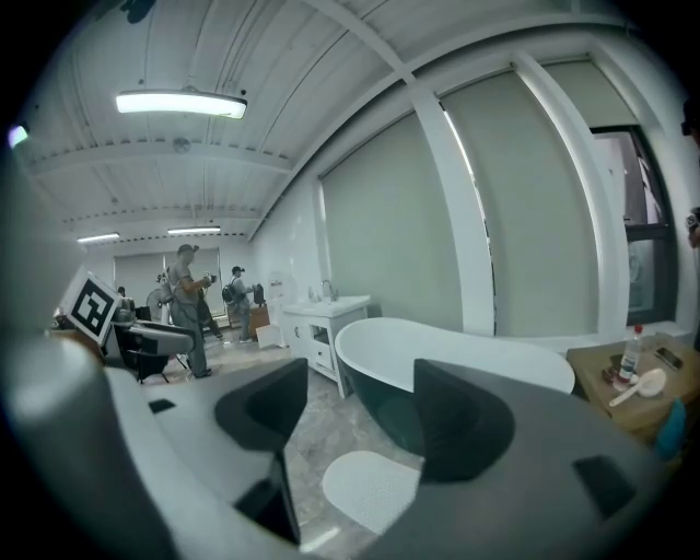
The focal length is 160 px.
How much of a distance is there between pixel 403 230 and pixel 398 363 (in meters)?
1.100

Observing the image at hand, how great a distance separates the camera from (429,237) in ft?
4.083

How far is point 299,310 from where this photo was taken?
154.4 cm

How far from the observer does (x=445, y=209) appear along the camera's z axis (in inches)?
44.15

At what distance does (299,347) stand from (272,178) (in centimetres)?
270.9

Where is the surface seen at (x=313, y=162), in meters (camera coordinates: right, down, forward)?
(-0.601, -1.641, 2.001)

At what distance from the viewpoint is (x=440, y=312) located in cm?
123.6

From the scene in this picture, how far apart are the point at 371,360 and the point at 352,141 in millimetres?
2205

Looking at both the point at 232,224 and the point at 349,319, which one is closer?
the point at 349,319

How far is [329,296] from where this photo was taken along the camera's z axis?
1.858 metres

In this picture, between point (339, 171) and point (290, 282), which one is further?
point (290, 282)

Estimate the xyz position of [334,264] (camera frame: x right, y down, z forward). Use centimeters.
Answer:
(-28.4, -18.9, 212.0)

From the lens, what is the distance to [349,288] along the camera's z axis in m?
1.957

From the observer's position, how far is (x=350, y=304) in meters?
1.396

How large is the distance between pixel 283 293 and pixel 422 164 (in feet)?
8.946

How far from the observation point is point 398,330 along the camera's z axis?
4.055 ft

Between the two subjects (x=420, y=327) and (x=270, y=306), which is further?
(x=270, y=306)
